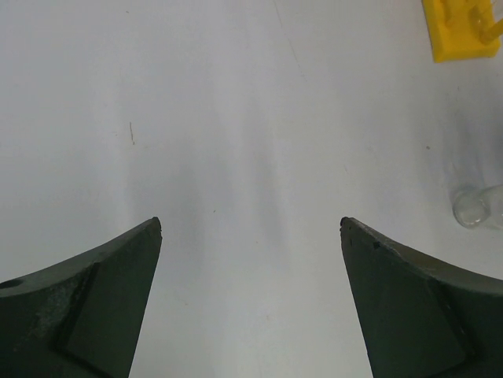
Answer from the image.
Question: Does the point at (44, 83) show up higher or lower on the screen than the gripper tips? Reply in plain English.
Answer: In the shot, the point at (44, 83) appears higher than the gripper tips.

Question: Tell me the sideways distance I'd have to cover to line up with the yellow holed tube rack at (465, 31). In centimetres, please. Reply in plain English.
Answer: The TCP must translate sideways to align with the yellow holed tube rack at (465, 31), by 26 centimetres to the right.

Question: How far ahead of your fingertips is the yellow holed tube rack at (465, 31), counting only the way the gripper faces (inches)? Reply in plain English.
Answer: For the fingertips to be even with the yellow holed tube rack at (465, 31), the arm must advance 12 inches.

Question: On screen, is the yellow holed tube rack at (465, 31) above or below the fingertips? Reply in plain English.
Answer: In the picture, the yellow holed tube rack at (465, 31) is above the fingertips.

